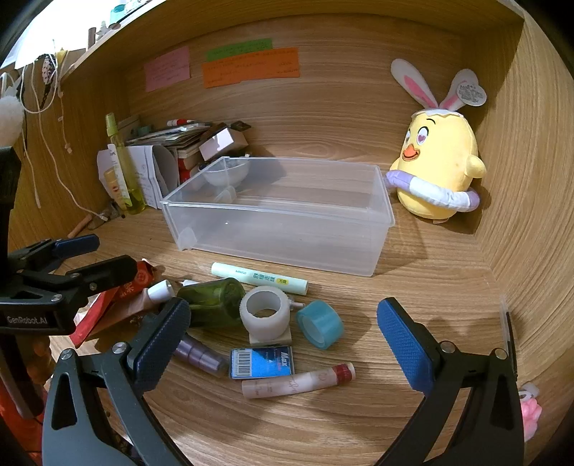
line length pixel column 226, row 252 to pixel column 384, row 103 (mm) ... 371
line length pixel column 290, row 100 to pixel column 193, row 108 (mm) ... 223
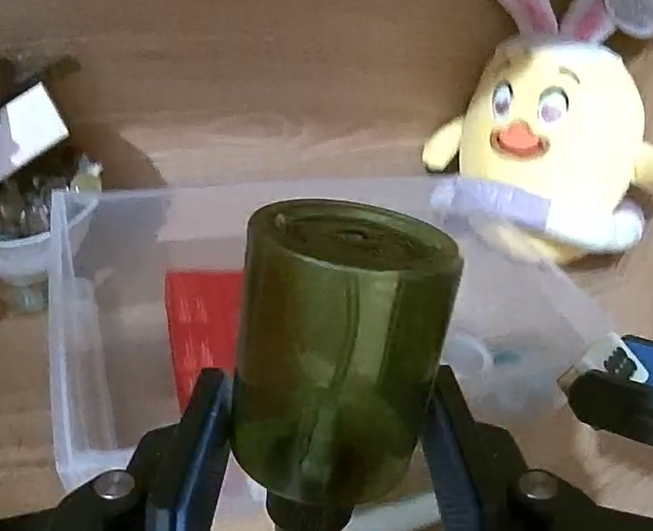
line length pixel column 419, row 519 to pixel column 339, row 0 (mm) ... 337
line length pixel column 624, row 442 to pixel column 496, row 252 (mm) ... 147
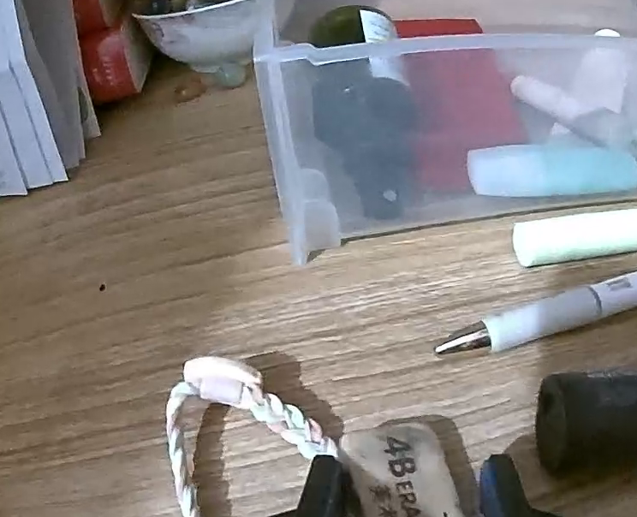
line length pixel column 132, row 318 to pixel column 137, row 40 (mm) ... 193
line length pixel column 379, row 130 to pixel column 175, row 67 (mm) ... 228
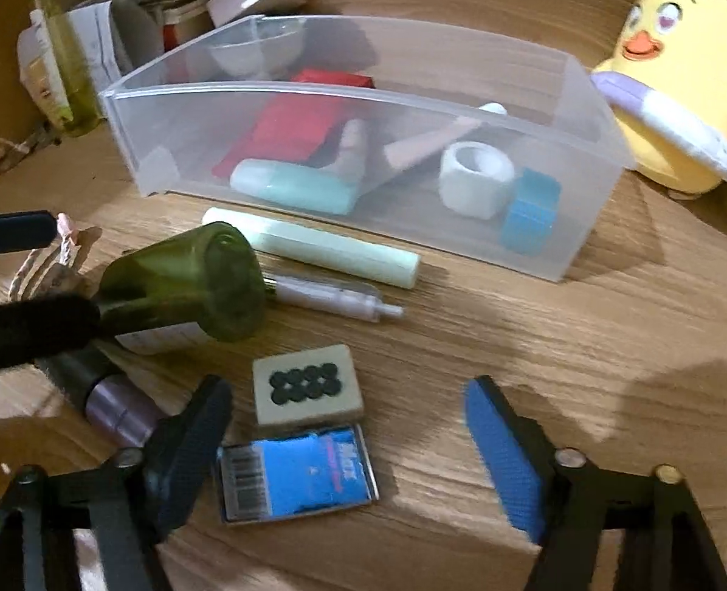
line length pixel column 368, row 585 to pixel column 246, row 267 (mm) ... 111
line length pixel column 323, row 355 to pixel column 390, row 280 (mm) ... 48
